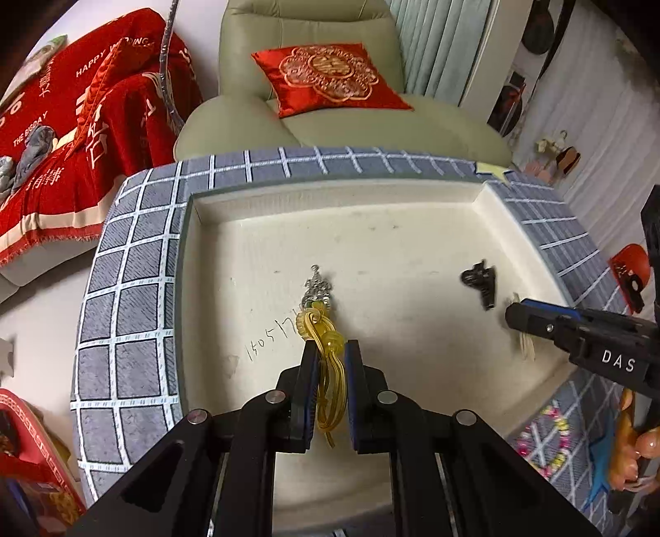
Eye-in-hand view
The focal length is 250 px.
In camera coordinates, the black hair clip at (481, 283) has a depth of 0.176 m.
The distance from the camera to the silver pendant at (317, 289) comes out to 0.160 m.
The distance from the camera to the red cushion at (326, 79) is 0.555 m.
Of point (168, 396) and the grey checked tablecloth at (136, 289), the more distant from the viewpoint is the grey checked tablecloth at (136, 289).
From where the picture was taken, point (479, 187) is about 0.232 m away.
